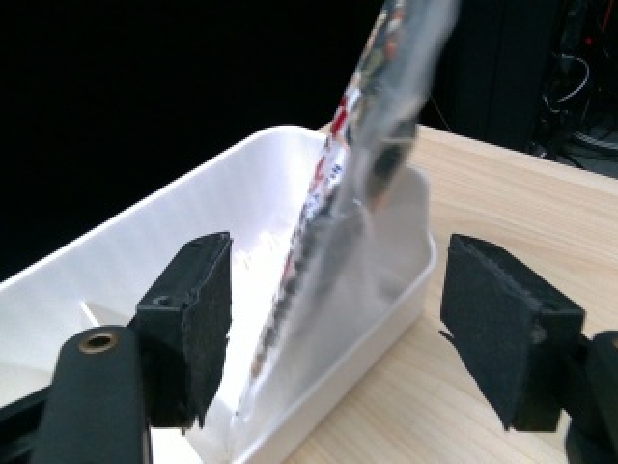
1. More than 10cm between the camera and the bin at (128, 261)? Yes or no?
yes
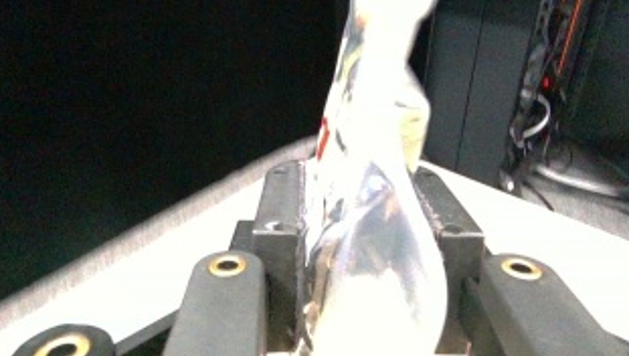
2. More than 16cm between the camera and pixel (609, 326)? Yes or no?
yes
